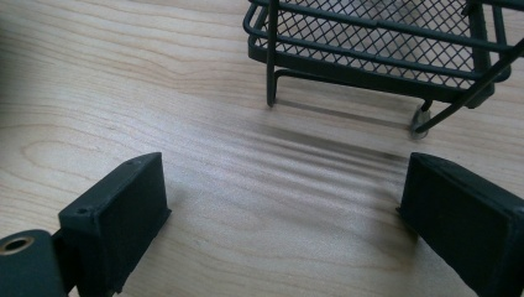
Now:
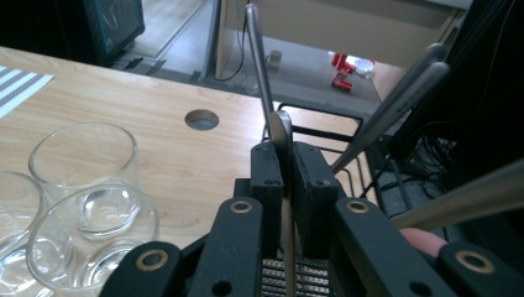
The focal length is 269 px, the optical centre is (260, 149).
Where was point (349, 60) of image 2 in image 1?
out of view
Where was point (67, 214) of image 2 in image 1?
out of view
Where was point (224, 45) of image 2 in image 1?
out of view
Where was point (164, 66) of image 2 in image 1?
out of view
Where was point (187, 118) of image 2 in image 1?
out of view
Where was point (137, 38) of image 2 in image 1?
out of view
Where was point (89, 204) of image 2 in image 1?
out of view
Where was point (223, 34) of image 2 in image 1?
out of view
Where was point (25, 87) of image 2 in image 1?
out of view
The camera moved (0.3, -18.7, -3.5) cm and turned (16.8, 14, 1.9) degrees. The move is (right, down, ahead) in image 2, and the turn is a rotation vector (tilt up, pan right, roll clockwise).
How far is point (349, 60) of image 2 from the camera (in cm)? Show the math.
In image 1: out of view, so can't triangulate
Estimated depth ≈ 217.5 cm
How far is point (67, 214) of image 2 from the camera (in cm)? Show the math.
In image 1: out of view, so can't triangulate
Estimated depth ≈ 19.6 cm
